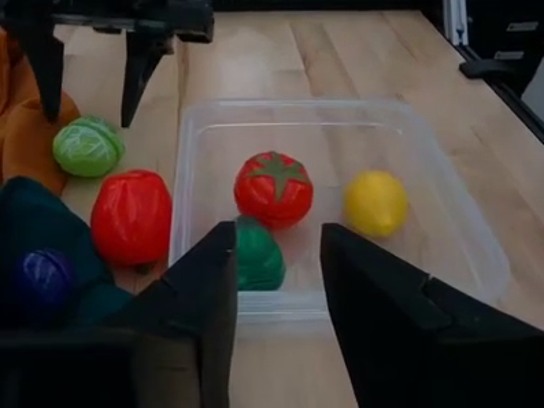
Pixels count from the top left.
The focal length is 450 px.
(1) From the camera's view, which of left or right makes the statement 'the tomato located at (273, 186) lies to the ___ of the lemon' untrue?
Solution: Right.
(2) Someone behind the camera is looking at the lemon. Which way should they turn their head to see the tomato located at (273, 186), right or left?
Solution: Left.
